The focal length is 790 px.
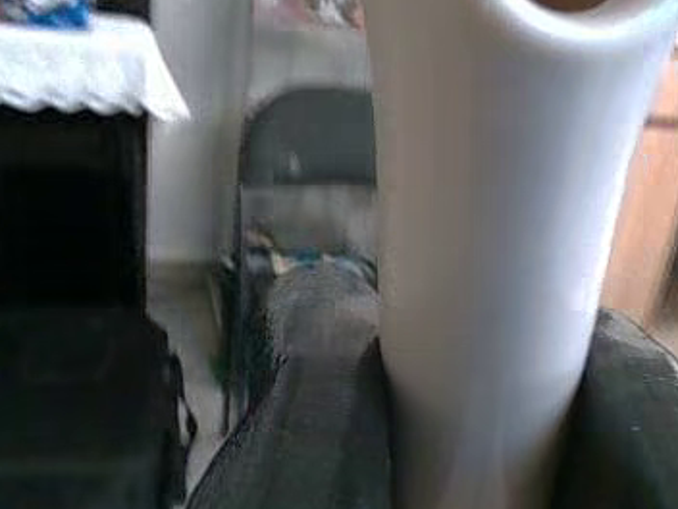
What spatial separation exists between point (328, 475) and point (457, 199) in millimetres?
24

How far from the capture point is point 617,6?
59 millimetres

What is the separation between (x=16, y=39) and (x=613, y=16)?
4.286 ft

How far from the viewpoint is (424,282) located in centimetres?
6.8

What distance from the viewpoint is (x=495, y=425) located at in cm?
7.3

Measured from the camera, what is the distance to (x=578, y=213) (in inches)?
2.48

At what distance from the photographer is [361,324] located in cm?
8.2

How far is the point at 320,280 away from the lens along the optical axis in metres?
0.094

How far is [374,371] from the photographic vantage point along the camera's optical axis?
7.7 centimetres

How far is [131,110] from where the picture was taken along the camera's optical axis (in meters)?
1.290

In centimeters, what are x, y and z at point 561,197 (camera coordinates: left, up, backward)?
(-1.8, 0.5, -6.2)

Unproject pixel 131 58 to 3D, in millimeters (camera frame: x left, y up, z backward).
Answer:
(323, 306, -1263)

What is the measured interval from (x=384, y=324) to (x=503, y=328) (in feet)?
0.044

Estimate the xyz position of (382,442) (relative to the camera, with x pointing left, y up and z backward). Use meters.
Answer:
(-0.004, -0.017, -0.070)

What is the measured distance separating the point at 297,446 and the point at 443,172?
0.026 meters

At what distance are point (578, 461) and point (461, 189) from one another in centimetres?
3.3

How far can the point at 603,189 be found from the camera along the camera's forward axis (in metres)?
0.063
